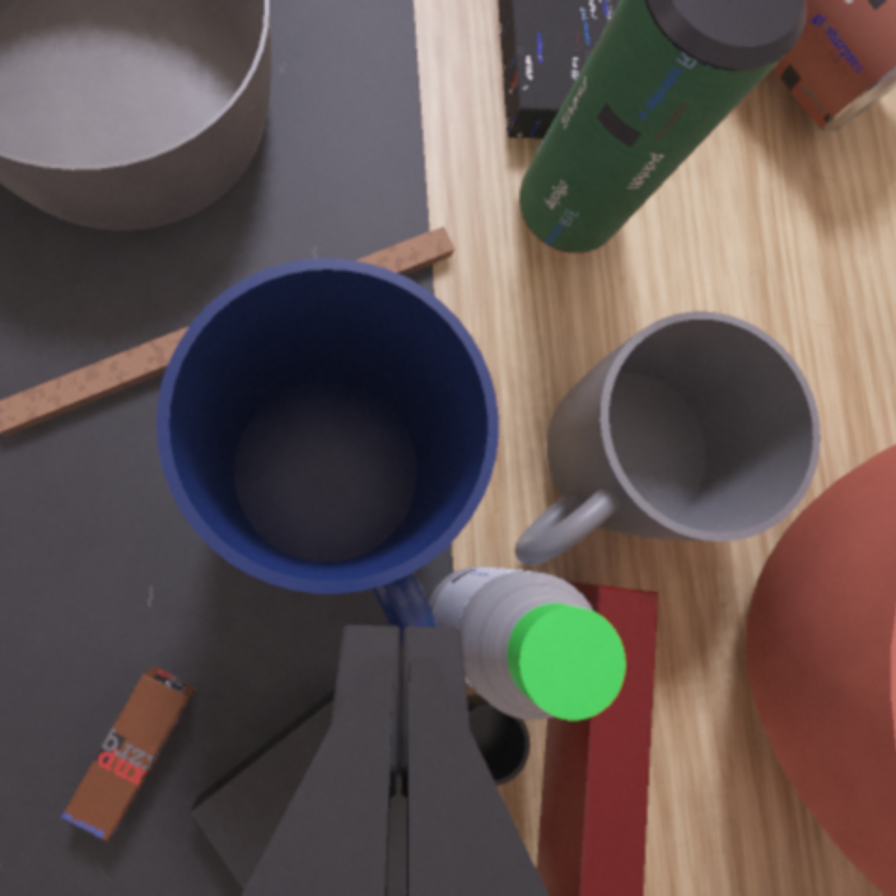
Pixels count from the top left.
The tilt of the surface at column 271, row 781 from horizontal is 0°.
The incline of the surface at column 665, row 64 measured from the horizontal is 90°.
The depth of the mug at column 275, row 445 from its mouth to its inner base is 4.6 inches.
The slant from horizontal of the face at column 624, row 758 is 0°.
